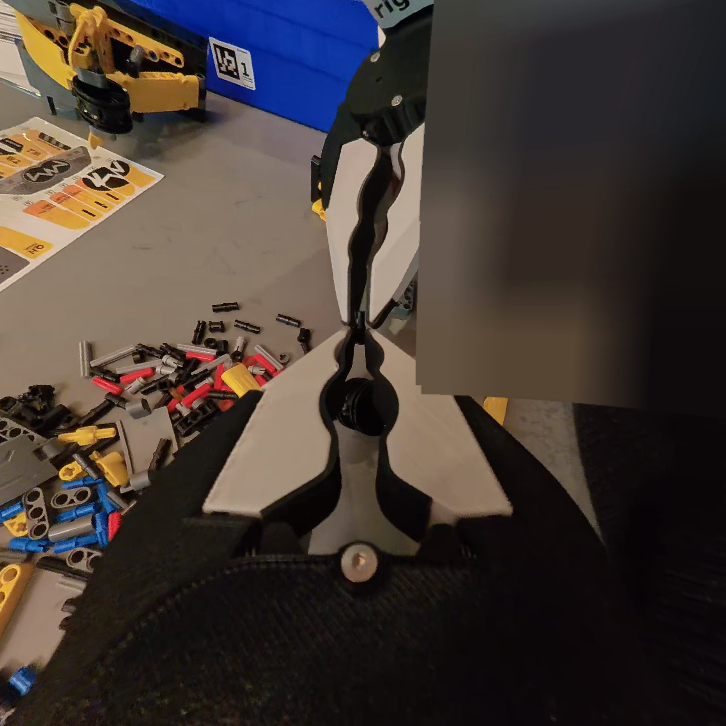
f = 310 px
**Question:** I need the depth offset of the black ribbed wheel at column 361, row 404 relative to pixel column 374, row 277, please. Answer in mm.
**Answer:** 24 millimetres

**Question:** Depth estimate for the small black pin at column 359, row 318, please. Answer in mm.
**Answer:** 150 millimetres

**Question:** Could you estimate how far the grey table at column 233, row 240 is from the camera? Answer in mm.
**Answer:** 243 millimetres

**Question:** How far from the camera would you say pixel column 20, row 530 is? Answer in mm.
**Answer:** 142 millimetres

**Question:** In this photo, does pixel column 102, row 435 lie less than 270 millimetres from the point the shot was taken from? Yes or no?
**Answer:** Yes

**Question:** hey which is further back, pixel column 409, row 48 or pixel column 89, row 328
**Answer:** Pixel column 89, row 328

**Question:** pixel column 667, row 450 further than 80 millimetres from cam
Yes or no?
**Answer:** Yes

